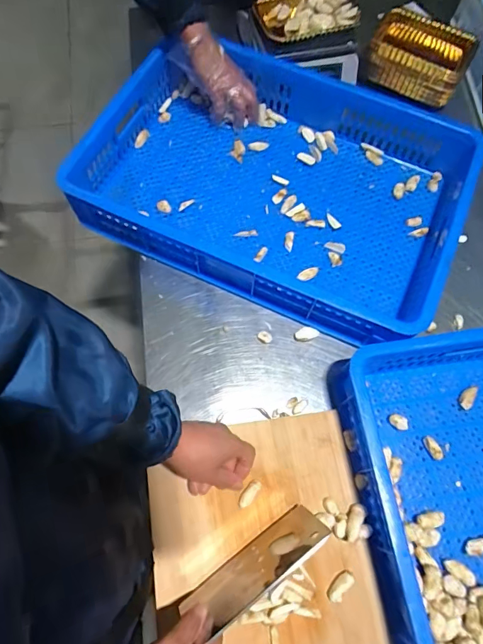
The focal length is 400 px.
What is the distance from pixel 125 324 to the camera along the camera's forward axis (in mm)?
1446

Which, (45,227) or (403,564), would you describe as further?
(45,227)

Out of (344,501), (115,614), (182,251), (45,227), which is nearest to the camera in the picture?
(115,614)

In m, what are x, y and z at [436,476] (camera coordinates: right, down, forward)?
(0.273, 0.217, 0.558)

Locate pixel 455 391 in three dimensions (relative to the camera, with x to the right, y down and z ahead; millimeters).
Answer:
(320, 105, 604)

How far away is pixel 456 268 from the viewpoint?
700 mm

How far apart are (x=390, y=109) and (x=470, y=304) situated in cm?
35.8

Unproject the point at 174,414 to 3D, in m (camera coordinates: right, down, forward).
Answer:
(-0.072, 0.099, 0.425)

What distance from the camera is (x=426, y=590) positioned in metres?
0.472

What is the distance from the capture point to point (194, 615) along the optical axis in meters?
0.405

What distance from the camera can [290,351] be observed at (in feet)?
2.079

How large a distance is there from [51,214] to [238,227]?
3.859 feet

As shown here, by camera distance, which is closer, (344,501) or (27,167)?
(344,501)

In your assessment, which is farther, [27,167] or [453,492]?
[27,167]

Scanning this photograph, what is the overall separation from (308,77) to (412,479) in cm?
66.9

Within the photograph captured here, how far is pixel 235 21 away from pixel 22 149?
3.857 ft

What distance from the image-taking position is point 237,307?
65.6cm

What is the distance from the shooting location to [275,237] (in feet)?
2.301

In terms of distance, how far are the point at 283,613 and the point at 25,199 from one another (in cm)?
165.4

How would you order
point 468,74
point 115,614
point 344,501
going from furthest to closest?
1. point 468,74
2. point 344,501
3. point 115,614

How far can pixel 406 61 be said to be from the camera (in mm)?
770

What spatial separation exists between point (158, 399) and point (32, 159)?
1569 millimetres

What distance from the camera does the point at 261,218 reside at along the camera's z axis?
71.9 centimetres
